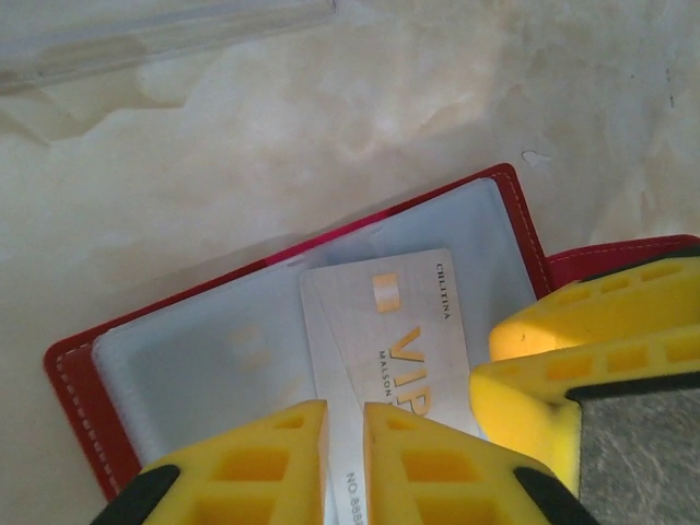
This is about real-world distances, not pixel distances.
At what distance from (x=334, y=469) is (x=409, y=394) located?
0.031m

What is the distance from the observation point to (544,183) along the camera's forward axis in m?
0.178

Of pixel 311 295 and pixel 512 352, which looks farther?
pixel 512 352

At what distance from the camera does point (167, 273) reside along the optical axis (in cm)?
11.4

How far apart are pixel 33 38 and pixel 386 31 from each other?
0.345 ft

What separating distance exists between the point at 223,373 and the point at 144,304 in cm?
2.8

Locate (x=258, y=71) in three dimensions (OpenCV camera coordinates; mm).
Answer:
(-25, -58, 129)

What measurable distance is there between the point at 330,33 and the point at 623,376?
0.128 meters

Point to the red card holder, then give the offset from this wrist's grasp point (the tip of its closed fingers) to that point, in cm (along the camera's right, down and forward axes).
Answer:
(78,376), offset (-6.4, -0.8, 0.8)

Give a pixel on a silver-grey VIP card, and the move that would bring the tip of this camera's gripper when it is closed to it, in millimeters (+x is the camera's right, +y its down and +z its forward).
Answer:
(410, 328), offset (20, -15, 37)

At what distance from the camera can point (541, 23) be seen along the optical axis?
0.606 ft

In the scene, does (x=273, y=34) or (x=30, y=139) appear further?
(x=273, y=34)

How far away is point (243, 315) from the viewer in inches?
4.30

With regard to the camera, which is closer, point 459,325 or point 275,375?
point 275,375

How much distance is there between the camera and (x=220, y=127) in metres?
0.123

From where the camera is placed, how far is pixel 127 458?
10.4 cm

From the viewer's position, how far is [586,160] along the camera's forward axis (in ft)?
0.625

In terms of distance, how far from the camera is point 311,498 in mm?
60

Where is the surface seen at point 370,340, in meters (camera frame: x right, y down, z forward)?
(0.008, 0.021, 0.123)
